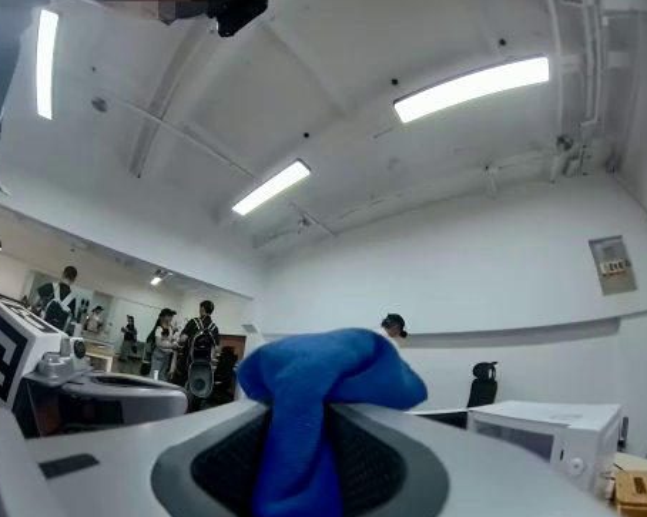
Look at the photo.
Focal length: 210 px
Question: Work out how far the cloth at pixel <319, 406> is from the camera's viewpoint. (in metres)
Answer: 0.08 m

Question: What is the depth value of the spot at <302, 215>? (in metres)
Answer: 3.15 m

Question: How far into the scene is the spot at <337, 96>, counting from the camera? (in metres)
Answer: 1.88 m

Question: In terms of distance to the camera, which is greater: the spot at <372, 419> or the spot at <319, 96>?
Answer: the spot at <319, 96>

